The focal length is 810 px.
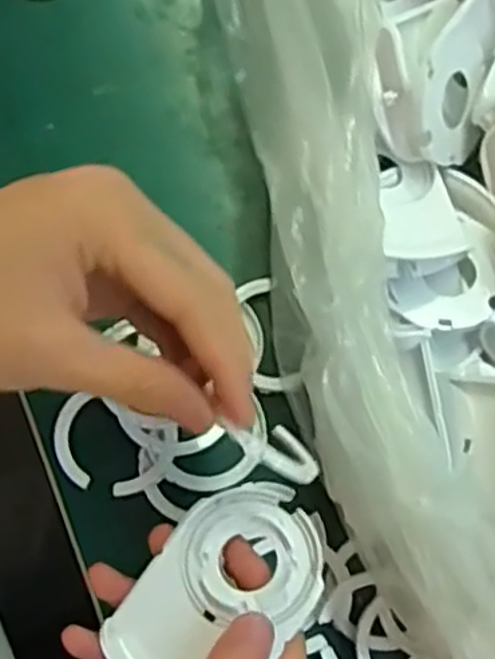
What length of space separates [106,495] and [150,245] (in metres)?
0.132

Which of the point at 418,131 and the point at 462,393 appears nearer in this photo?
the point at 462,393

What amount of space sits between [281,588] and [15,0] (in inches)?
11.95

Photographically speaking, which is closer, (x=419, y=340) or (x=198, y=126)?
(x=419, y=340)

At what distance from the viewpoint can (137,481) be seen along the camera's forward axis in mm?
337

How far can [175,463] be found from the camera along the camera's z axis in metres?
0.343

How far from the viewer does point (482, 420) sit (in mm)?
316

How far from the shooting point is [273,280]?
37.0 centimetres

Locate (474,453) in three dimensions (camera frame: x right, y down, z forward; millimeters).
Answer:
(90, 49, 312)

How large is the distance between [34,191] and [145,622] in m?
0.149

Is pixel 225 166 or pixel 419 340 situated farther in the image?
pixel 225 166

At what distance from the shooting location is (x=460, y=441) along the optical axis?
31.6cm

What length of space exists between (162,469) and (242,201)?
0.132 metres

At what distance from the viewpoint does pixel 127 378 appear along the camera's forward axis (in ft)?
0.855

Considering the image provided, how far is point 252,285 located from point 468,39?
0.140 metres

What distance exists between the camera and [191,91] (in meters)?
0.409

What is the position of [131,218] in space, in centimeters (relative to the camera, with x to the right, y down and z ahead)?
(-3.3, -3.1, 24.9)

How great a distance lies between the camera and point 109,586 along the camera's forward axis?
0.945 feet

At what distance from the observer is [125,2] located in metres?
0.419

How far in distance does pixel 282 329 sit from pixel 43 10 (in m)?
0.190

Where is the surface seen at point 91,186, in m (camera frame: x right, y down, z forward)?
(-0.045, -0.040, 0.250)
